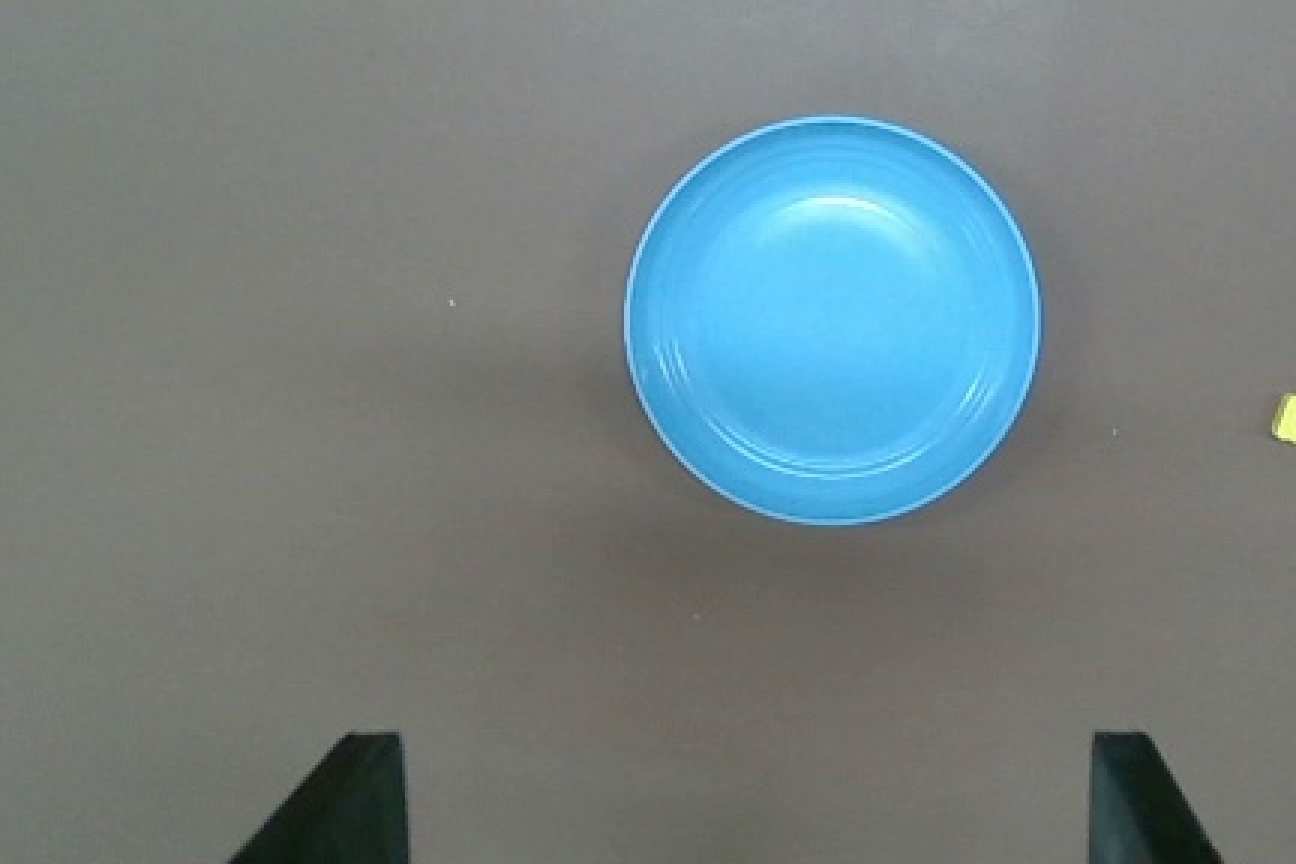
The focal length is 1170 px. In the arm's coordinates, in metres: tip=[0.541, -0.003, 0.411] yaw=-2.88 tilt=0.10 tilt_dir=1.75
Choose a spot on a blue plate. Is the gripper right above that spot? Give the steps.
Blue plate: pixel (832, 322)
Spot straight below the gripper: (810, 288)
Error right in the picture ≈ 0.011 m
Error up in the picture ≈ -0.017 m
Picture right, in the arm's axes = (cos(yaw), sin(yaw)) = (cos(-2.88), sin(-2.88)) = (-0.966, -0.259)
Picture up, in the arm's axes = (-sin(yaw), cos(yaw)) = (0.259, -0.966)
Move = error right * picture right + error up * picture up = 0.011 * (-0.966, -0.259) + (-0.017) * (0.259, -0.966) = (-0.015, 0.014) m
New position = tip + move = (0.541, -0.003) + (-0.015, 0.014) = (0.526, 0.011) m
Length of the move = sqrt((-0.015)^2 + 0.014^2) = 0.021 m
Lined up (within 0.02 m)? 0.021 >= 0.02, so no
